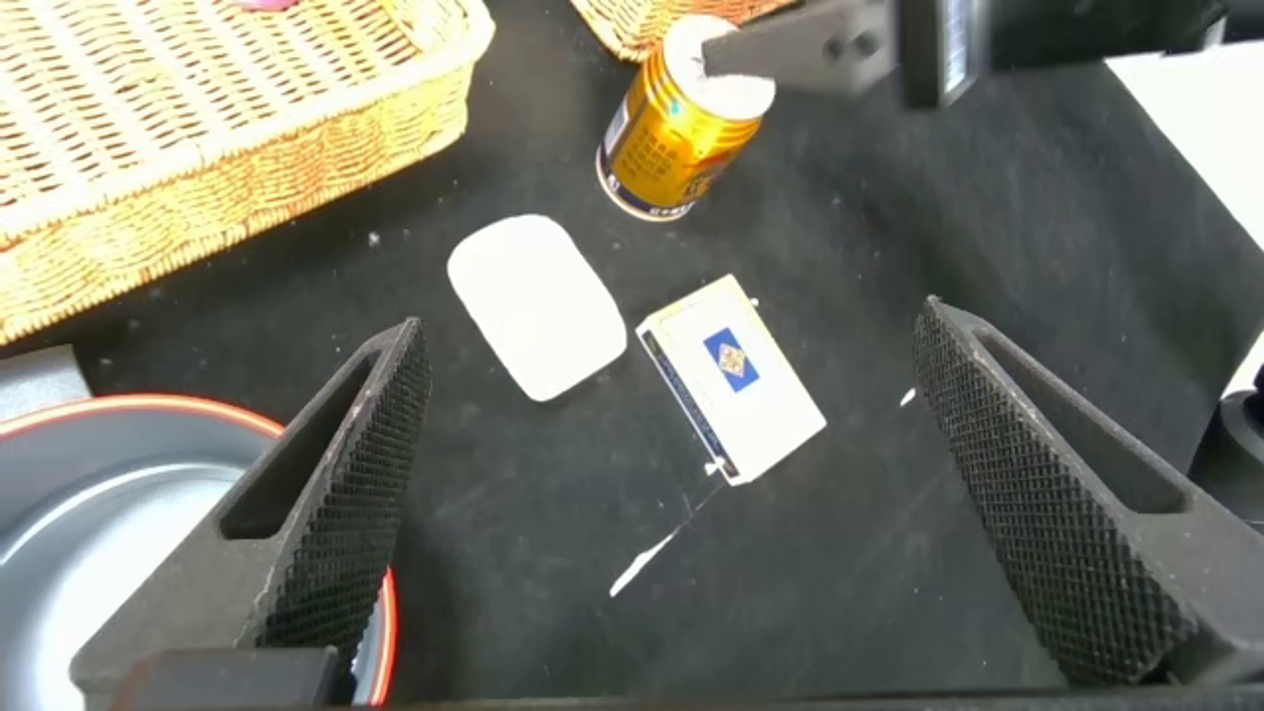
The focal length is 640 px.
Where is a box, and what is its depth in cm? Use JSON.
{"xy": [731, 380], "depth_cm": 32.4}
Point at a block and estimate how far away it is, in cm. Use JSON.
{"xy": [538, 305], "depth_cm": 30.1}
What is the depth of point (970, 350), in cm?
10.1
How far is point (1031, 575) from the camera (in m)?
0.088
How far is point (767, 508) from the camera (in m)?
0.326
